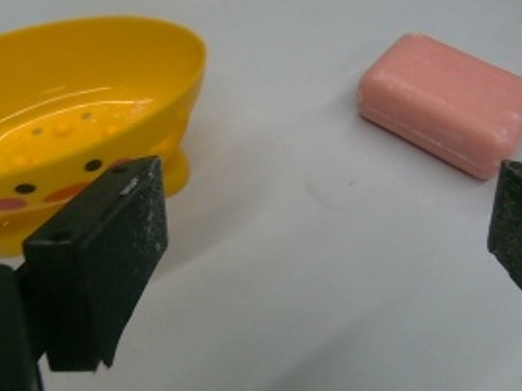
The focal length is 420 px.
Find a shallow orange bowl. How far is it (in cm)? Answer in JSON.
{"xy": [61, 98], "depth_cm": 18.3}
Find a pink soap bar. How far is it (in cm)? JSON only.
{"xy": [445, 100], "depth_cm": 19.2}
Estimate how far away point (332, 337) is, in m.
0.155
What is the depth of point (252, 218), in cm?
18.4
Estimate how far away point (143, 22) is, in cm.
17.7
